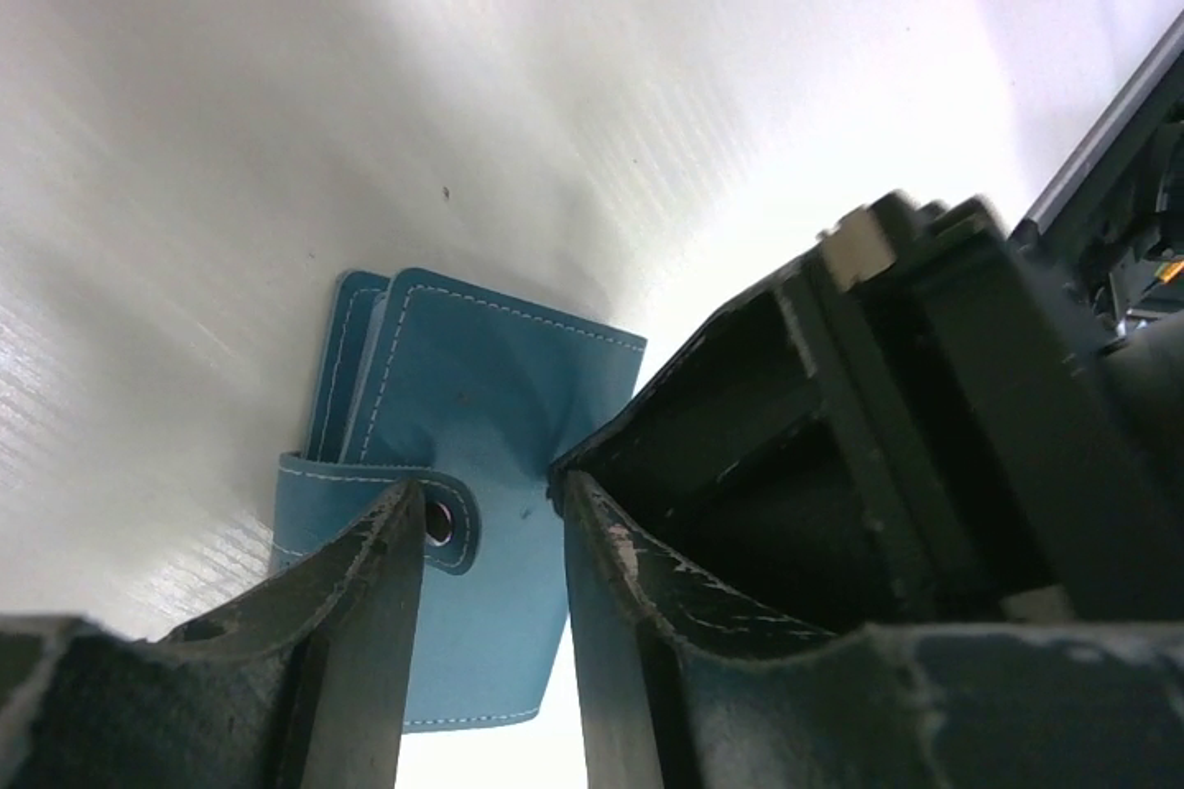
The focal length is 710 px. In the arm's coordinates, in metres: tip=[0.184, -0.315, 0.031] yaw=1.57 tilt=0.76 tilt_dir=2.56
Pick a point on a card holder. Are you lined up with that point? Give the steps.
Card holder: pixel (474, 378)
Spot straight below the gripper: (469, 470)
Offset right in the picture ≈ 0.001 m
Offset up in the picture ≈ 0.021 m
Picture right, in the arm's axes = (cos(yaw), sin(yaw)) = (cos(1.57), sin(1.57)) = (0.001, 1.000)
Picture up, in the arm's axes = (-sin(yaw), cos(yaw)) = (-1.000, 0.001)
Move = offset right × picture right + offset up × picture up = 0.001 × (0.001, 1.000) + 0.021 × (-1.000, 0.001) = (-0.021, 0.001) m
Goal = tip + move = (0.184, -0.315) + (-0.021, 0.001) = (0.163, -0.314) m
Length of the move = √((-0.021)² + 0.001²) = 0.021 m
Lined up (within 0.02 m)? 0.021 ≥ 0.02, so no
